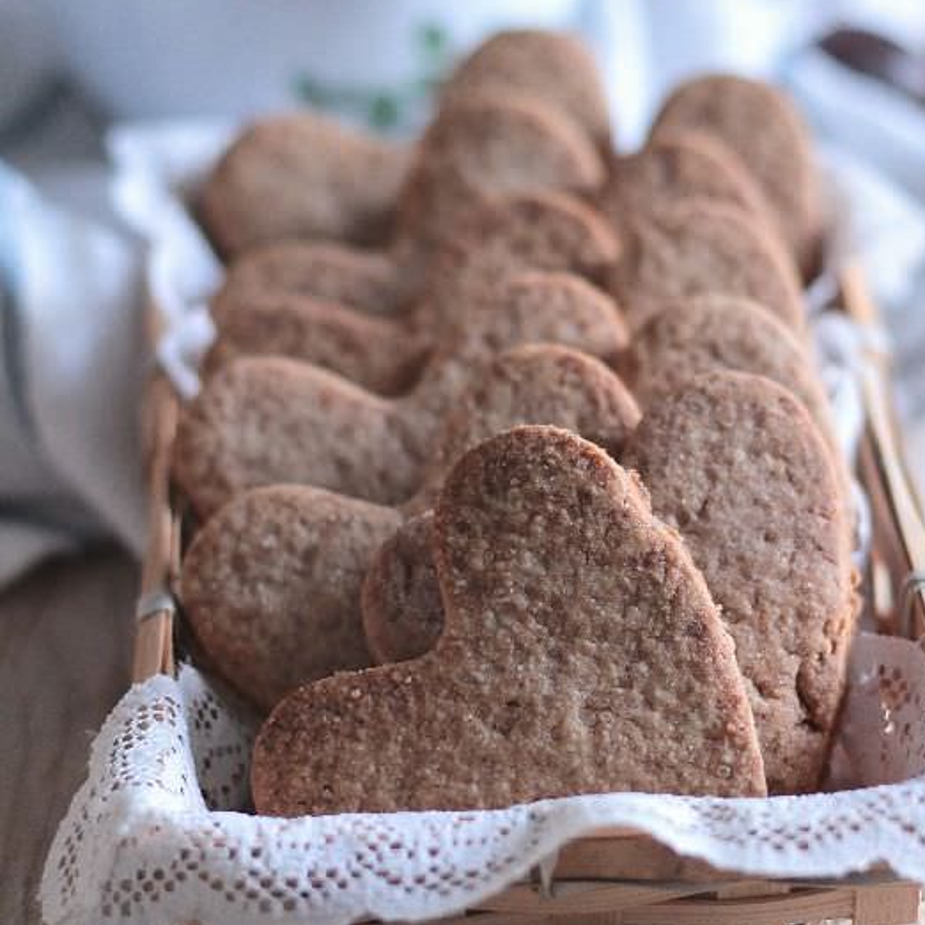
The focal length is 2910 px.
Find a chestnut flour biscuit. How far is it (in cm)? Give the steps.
Location: (528, 658)
Endpoints: (252, 792), (699, 576)
Size in the image = √((699 - 252)² + (792 - 576)²) = 496 px
Actual size ≈ 7.0 cm
Depth = focal length × actual size / size in the image = 2910 × 7.0 / 496 = 41.1 cm
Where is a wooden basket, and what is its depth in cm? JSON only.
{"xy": [615, 863], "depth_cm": 40.1}
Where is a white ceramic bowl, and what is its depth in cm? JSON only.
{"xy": [298, 13], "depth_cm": 64.2}
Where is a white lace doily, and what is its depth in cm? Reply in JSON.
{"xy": [445, 863], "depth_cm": 39.2}
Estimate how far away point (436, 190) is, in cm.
54.1
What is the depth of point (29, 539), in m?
0.544
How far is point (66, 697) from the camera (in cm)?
50.5
